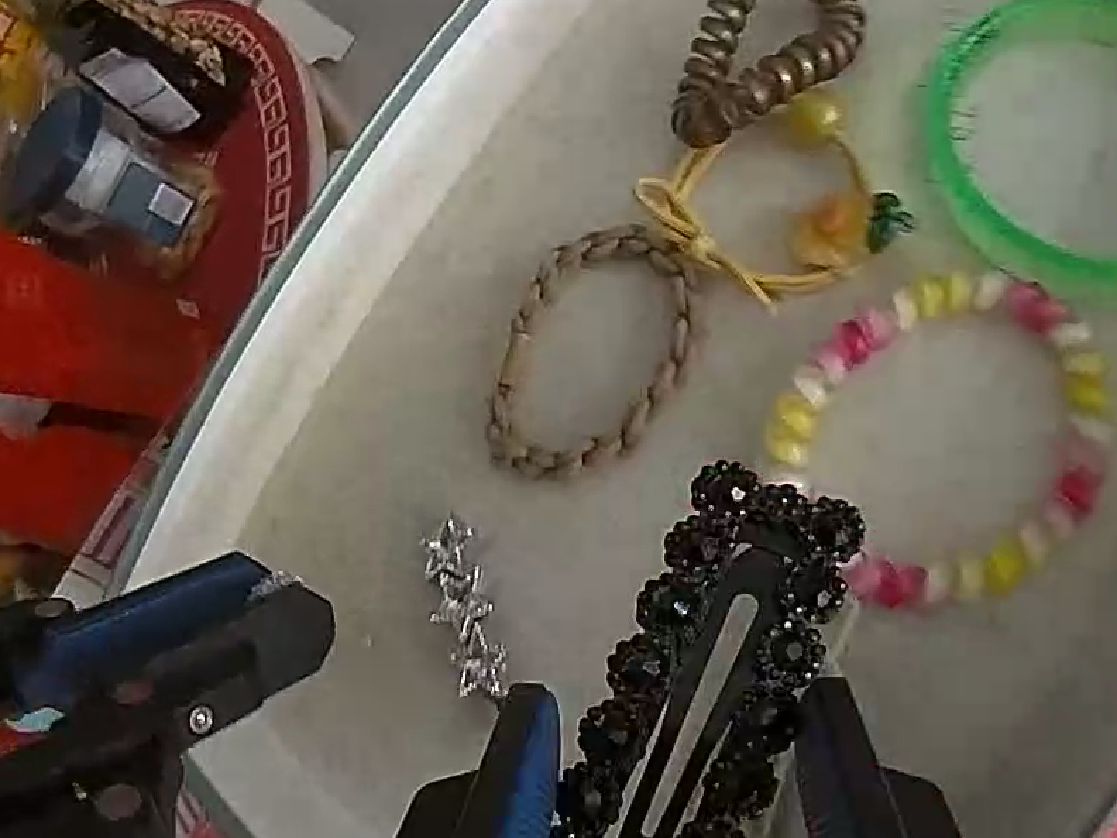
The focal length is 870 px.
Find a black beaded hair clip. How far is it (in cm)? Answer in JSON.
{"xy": [769, 543], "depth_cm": 12.8}
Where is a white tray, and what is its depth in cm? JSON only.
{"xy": [339, 436], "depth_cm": 21.6}
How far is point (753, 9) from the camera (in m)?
0.193
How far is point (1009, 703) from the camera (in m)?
0.153
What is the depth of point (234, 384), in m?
0.197
